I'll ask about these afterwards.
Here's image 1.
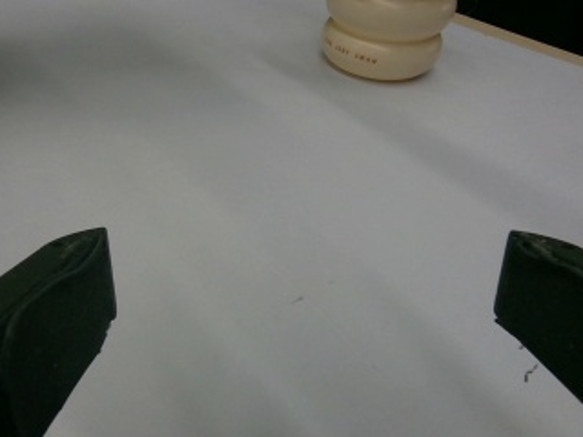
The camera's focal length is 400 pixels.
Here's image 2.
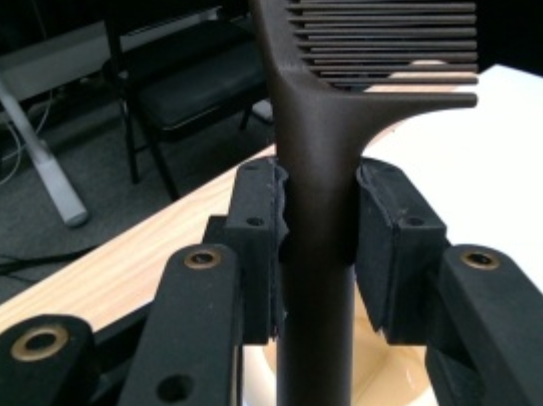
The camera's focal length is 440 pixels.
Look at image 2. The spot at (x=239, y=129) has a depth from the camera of 160.6 cm.
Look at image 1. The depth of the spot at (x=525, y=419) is 15.0 cm.
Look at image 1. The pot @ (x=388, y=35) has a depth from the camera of 30.2 cm.
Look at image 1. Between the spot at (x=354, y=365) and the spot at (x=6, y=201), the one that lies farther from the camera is the spot at (x=6, y=201).
